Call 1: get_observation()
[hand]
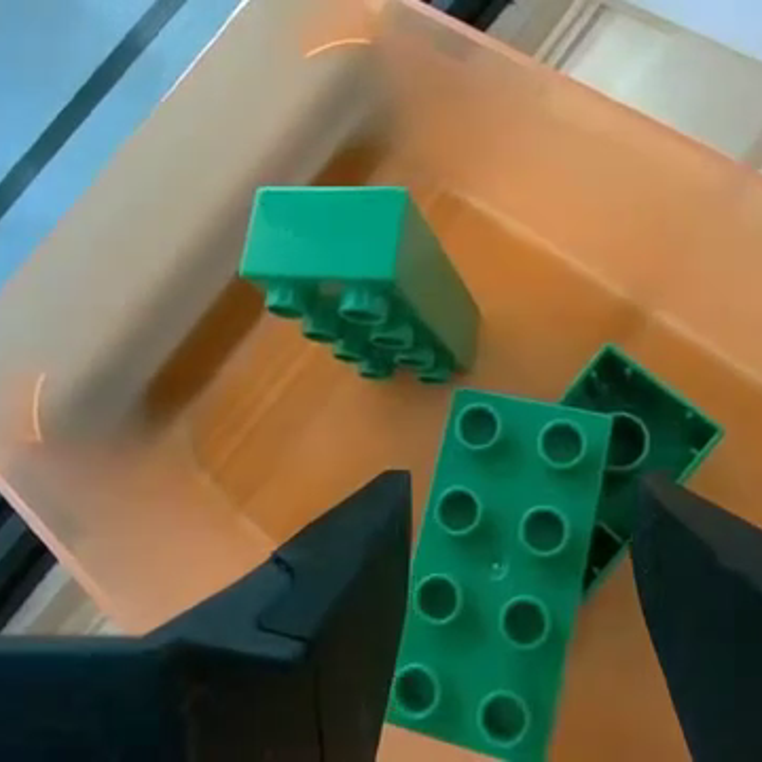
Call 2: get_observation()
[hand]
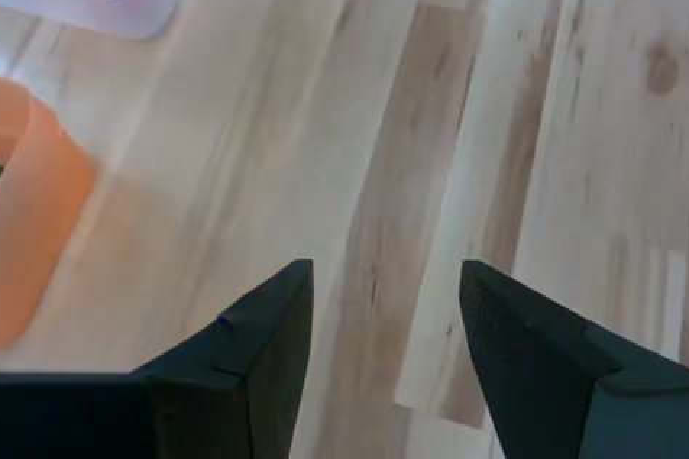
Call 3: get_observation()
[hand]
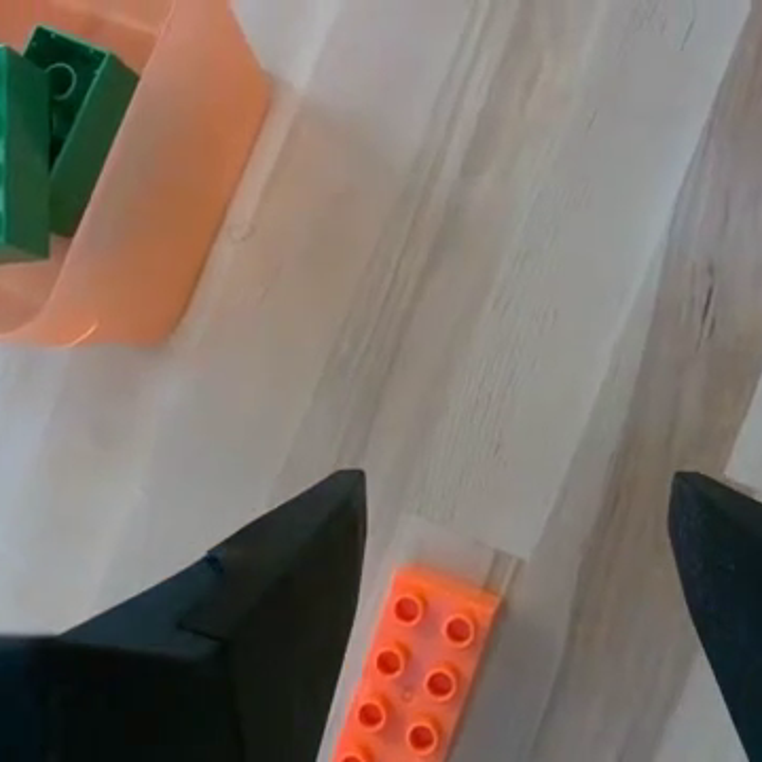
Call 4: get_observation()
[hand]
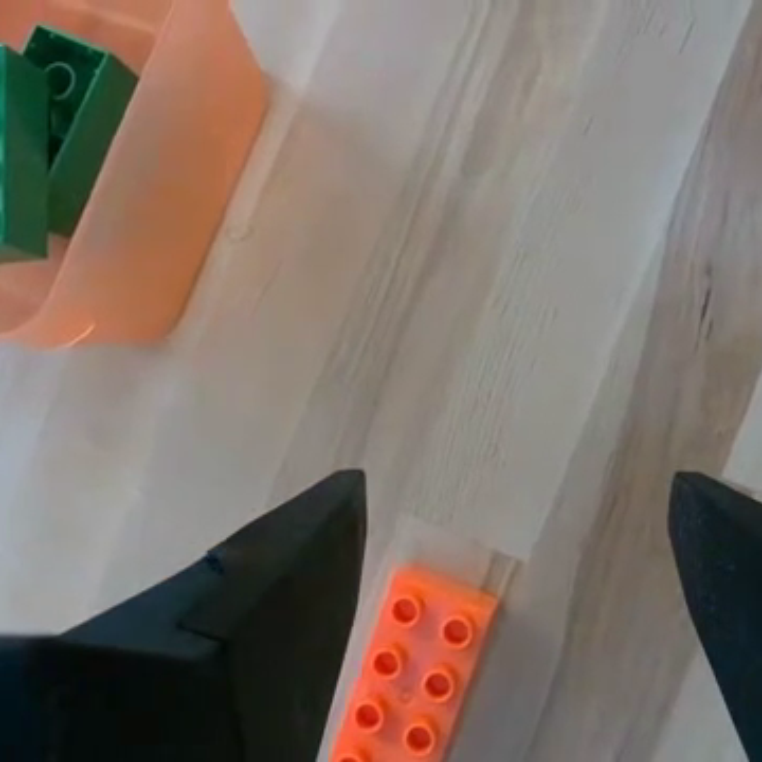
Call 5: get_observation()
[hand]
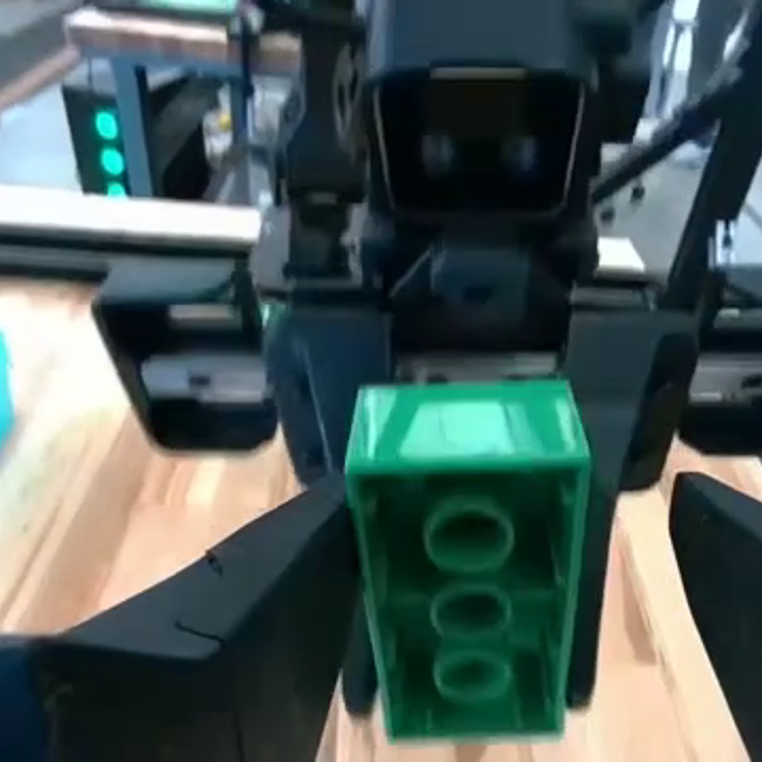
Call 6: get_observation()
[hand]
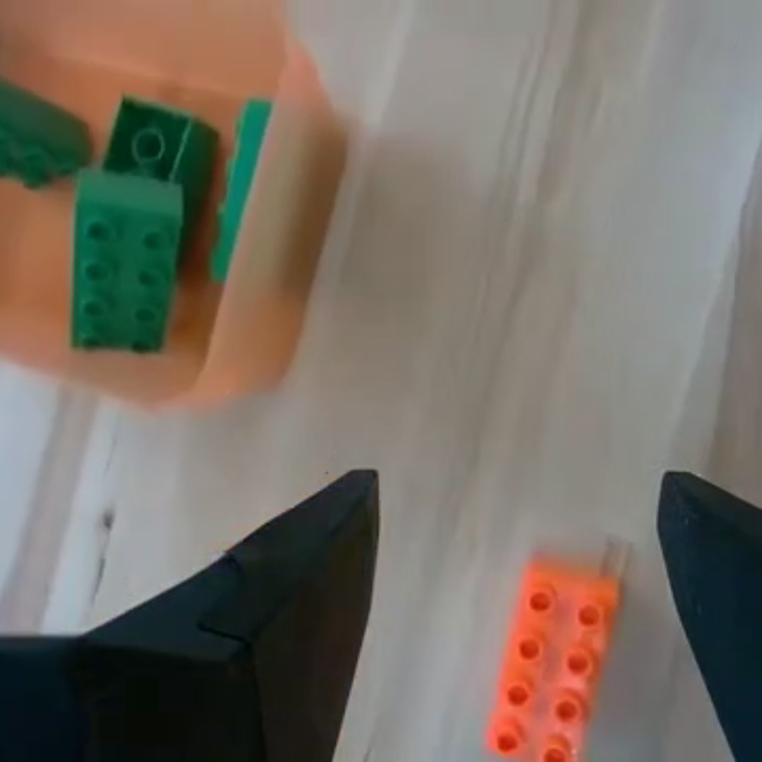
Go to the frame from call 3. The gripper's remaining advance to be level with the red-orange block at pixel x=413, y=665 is 7 centimeters.
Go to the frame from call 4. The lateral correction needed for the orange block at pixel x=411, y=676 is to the left.
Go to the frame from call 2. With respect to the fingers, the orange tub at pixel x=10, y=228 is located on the left.
